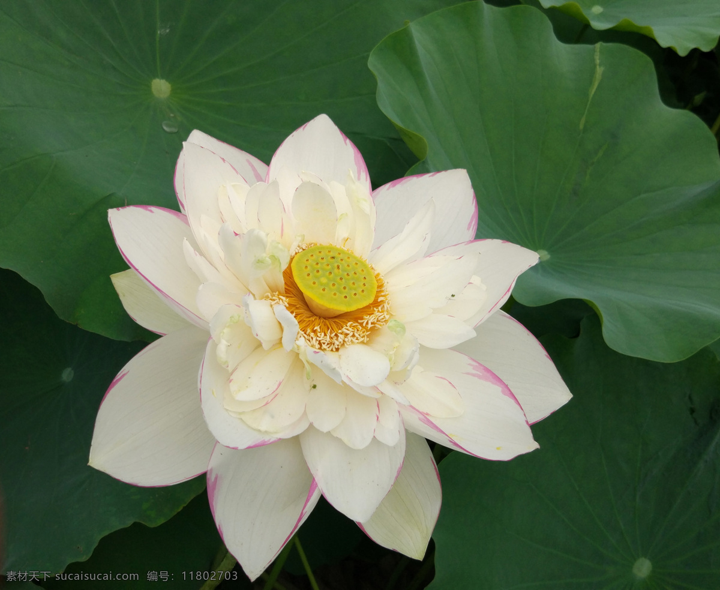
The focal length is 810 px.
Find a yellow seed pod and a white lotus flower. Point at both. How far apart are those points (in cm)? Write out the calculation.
Yellow seed pod: at (333, 280), depth ≈ 32.9 cm
White lotus flower: at (317, 342), depth ≈ 32.8 cm
Difference across the image ≈ 2.6 cm
Depth difference = 32.9 − 32.8 = 0.1 cm
Straight-line distance = √(difference across the image² + depth difference²) = √(2.6² + 0.1²) = 2.6 cm
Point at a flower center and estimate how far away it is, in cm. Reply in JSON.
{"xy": [341, 320], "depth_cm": 34.0}
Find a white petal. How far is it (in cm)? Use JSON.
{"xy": [155, 416], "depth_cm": 32.4}
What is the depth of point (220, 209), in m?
0.331
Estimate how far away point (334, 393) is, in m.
0.311
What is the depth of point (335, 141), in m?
0.372
